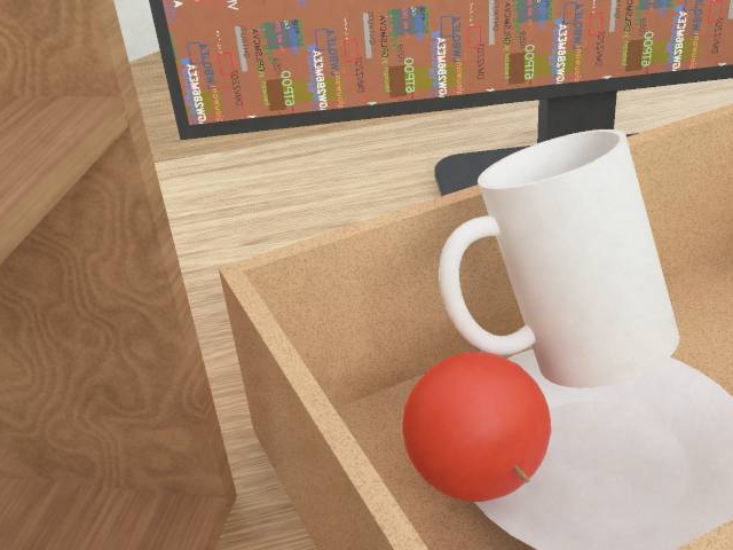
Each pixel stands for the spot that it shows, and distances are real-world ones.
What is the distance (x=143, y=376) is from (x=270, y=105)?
278 millimetres

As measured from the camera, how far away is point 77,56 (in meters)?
0.330

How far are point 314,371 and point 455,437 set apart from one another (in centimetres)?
13.2

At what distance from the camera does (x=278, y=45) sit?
614 mm

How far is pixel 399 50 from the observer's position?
624mm

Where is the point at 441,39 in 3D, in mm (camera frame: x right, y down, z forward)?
(54, -169, 622)

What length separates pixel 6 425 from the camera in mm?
466

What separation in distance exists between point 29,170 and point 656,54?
500 mm

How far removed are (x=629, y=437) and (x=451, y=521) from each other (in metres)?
0.115

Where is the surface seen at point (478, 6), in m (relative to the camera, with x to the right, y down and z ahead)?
(0.079, -0.189, 0.611)

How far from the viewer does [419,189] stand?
0.747 meters

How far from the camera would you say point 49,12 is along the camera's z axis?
0.321m

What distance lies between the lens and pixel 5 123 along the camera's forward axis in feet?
1.063

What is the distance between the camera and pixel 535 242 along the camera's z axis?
1.318ft

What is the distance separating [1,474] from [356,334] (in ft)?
0.702

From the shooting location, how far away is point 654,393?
19.81 inches

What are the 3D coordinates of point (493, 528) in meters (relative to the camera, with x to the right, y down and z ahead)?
(0.065, 0.131, 0.447)
